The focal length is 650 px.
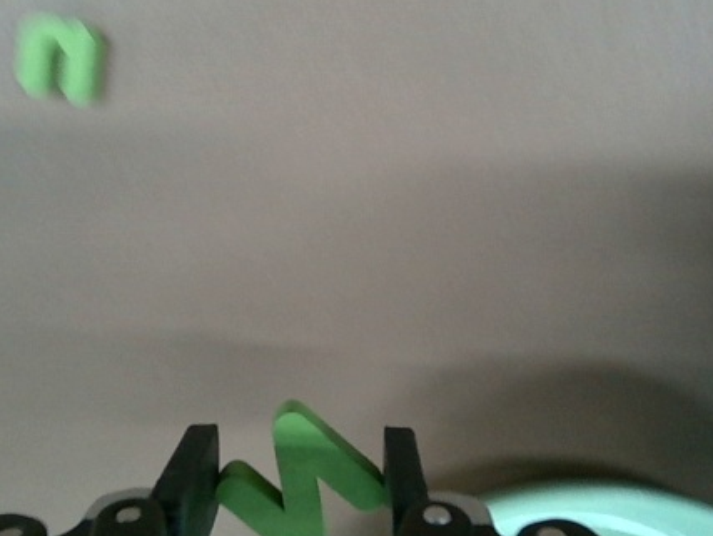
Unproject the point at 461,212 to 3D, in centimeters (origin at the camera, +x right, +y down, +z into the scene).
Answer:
(3.5, -1.9, 21.9)

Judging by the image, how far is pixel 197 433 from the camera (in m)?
0.16

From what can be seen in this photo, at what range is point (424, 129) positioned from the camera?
0.695 ft

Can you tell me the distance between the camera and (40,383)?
0.24 meters

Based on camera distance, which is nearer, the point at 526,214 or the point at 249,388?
the point at 526,214

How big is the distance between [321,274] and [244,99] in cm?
6.5

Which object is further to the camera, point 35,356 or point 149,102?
point 35,356

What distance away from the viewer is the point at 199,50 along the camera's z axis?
0.679 ft

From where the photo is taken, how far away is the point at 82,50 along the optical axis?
7.88 inches

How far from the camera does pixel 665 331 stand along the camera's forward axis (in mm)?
229

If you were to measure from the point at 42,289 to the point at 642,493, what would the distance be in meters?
0.22

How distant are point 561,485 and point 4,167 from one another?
23.3cm

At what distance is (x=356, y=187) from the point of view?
218mm

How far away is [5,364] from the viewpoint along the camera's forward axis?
0.791ft

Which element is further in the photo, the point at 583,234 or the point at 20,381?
the point at 20,381

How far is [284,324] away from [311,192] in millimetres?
49

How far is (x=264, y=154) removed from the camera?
0.22 m

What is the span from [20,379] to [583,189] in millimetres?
216

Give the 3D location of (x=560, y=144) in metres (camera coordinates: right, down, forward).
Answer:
(0.067, -0.041, 0.212)

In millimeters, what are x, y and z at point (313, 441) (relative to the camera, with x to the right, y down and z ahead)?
(-10, 40, 152)
